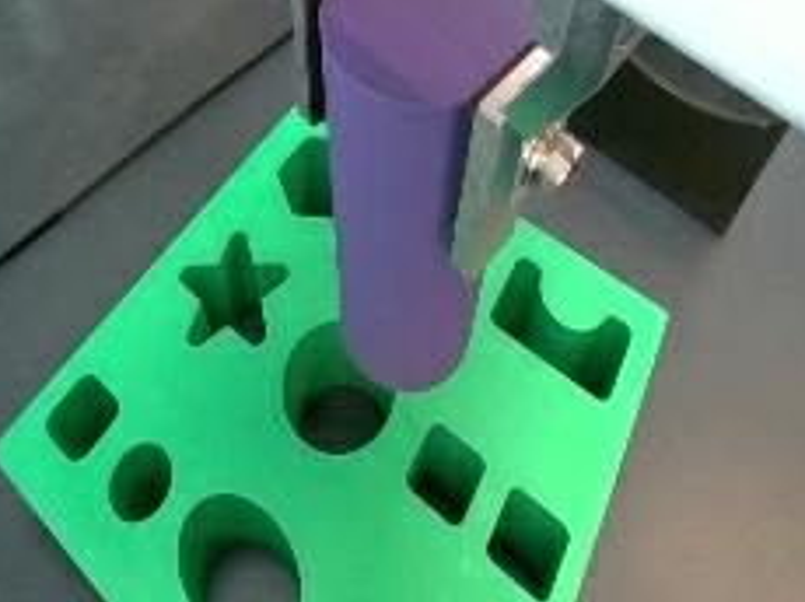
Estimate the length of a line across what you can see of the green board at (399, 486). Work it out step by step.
Real size: about 23.6 cm
Opposite edges: (88, 340), (582, 572)
Size in pixels = sqrt((582 - 88)^2 + (572 - 340)^2) = 546 px
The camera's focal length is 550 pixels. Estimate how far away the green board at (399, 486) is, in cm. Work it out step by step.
Distance = focal length * real size / size in pixels = 550 * 23.6 / 546 = 23.8 cm
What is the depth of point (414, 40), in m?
0.129
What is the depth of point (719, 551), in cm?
26.7
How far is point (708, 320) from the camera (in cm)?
33.0
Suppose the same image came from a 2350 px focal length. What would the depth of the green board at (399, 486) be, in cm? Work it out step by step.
Distance = focal length * real size / size in pixels = 2350 * 23.6 / 546 = 101.6 cm
